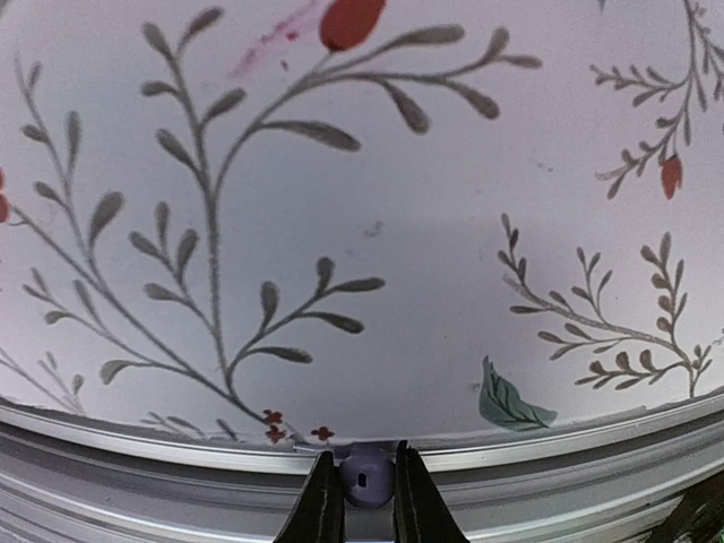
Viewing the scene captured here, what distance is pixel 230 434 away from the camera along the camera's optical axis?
7.4 cm

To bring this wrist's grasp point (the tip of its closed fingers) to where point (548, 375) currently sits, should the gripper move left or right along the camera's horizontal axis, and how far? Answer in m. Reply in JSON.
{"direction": "right", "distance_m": 0.036}

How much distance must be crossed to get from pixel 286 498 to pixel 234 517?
1.8 cm

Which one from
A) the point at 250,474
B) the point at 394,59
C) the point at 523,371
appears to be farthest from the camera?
the point at 250,474

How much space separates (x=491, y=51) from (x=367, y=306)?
44 millimetres

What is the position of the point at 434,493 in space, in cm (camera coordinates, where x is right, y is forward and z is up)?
(1.4, 6.6, -4.4)

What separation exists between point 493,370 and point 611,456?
0.293 feet

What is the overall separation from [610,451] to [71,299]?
0.542 ft

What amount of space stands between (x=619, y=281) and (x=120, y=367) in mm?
100

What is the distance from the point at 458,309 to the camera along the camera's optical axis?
2.47 inches

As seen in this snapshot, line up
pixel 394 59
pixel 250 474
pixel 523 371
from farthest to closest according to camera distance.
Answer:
pixel 250 474 > pixel 523 371 > pixel 394 59

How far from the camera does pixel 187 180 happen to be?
0.05 meters

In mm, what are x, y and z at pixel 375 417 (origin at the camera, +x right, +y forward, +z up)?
(2, 72, -29)

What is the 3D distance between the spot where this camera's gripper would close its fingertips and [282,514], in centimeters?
3.6

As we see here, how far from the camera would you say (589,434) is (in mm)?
105

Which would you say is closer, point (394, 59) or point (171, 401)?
point (394, 59)

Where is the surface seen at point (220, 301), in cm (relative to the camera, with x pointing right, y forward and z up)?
(-2.4, 6.1, -0.5)

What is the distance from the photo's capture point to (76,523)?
100mm

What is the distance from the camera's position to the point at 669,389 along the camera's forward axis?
74mm

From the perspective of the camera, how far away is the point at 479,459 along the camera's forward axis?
4.06 inches

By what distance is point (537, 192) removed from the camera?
0.181 feet

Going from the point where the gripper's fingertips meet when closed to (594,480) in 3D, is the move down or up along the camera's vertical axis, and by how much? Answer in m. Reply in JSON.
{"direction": "down", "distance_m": 0.020}

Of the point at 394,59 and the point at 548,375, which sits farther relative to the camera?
the point at 548,375

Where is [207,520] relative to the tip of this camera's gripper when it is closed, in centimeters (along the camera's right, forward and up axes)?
(-5.0, 0.3, -2.7)

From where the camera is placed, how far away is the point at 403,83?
0.05 m
